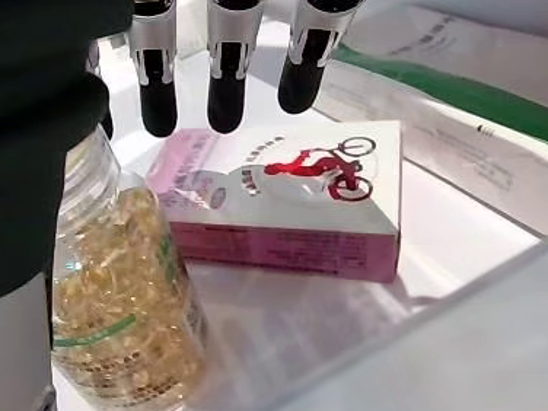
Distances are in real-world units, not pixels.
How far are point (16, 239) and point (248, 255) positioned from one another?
5.68 inches

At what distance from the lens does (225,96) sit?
0.134m

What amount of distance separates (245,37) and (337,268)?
0.331ft

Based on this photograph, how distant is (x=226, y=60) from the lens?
0.124 metres

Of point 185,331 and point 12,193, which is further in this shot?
point 185,331

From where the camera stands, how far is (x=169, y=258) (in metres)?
0.140

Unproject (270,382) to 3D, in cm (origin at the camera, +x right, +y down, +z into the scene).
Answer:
(-0.2, 6.4, 16.1)

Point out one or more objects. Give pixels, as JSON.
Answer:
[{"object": "pink medicine box", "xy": [295, 196]}]

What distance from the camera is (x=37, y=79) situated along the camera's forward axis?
0.046 m

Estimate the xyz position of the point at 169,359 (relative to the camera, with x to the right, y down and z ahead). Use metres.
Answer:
(-0.035, 0.053, 0.146)

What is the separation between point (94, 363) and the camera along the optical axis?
0.132m

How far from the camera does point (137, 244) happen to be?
12.6 centimetres

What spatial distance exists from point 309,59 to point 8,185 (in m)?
0.093

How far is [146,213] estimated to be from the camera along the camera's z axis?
0.130 meters

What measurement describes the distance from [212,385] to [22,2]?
0.150 metres

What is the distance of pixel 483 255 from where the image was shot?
0.190 m
